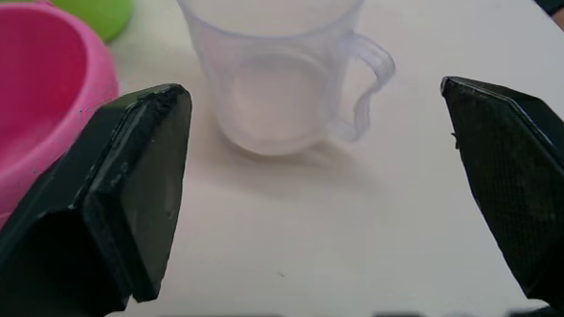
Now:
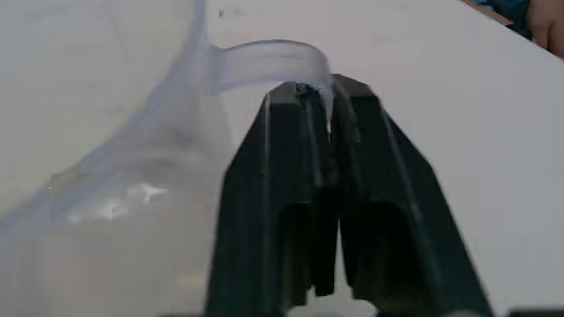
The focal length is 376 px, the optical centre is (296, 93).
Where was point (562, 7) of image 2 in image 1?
out of view
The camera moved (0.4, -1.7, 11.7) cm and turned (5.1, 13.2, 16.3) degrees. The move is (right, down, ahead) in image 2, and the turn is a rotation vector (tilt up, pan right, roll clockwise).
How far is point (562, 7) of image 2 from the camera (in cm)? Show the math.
Same point in image 1: out of view, so can't triangulate
Depth ≈ 67.9 cm
